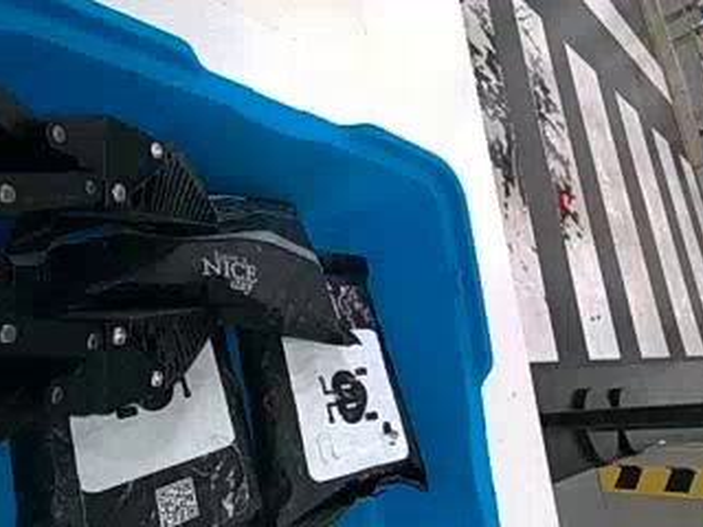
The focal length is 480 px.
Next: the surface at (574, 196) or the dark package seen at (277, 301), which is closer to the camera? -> The dark package seen at (277, 301).
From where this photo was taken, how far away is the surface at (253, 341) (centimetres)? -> Approximately 21.9 centimetres.
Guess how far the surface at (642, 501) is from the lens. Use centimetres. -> Approximately 184.0 centimetres.
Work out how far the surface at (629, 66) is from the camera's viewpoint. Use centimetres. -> Approximately 427.7 centimetres.
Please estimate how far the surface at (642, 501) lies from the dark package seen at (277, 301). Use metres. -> Approximately 2.228 metres.
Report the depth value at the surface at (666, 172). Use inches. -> Approximately 164.3 inches.
